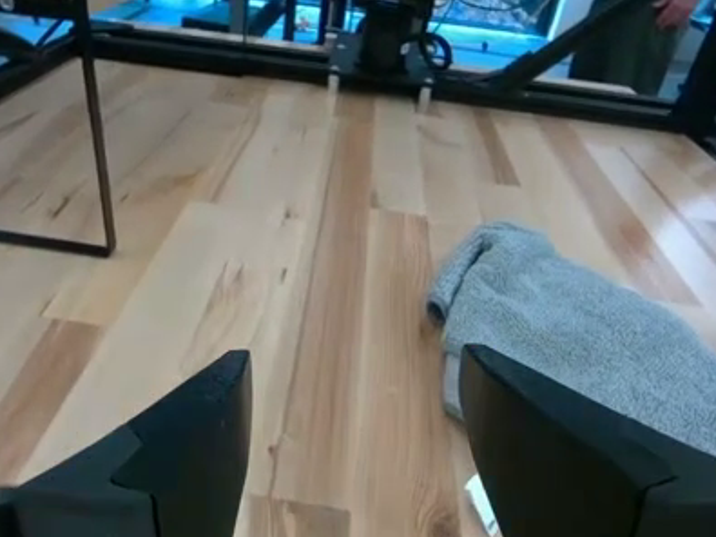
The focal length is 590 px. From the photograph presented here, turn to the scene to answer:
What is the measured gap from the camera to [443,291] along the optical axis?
0.333 m

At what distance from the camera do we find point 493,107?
0.715 meters

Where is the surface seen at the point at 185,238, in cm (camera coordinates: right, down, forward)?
(-11.3, -2.0, 37.6)

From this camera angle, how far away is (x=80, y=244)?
0.346m

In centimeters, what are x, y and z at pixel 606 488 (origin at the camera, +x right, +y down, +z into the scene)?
(2.7, 2.4, 6.6)

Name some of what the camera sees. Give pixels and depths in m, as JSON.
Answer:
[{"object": "cloth", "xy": [604, 347], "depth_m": 0.319}]

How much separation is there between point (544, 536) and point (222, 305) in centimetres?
26.6

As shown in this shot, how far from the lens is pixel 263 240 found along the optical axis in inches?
15.32

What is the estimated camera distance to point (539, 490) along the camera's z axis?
0.080 meters

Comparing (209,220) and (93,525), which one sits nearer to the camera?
(93,525)

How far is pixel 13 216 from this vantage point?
364 mm

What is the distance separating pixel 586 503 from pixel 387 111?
61.3 centimetres

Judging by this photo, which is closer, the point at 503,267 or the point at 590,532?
the point at 590,532

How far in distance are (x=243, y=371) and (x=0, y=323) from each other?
0.249m

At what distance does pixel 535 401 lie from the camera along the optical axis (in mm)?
82

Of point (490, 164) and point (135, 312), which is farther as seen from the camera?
point (490, 164)

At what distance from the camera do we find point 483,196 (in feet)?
1.644

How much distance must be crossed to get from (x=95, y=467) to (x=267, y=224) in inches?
13.93
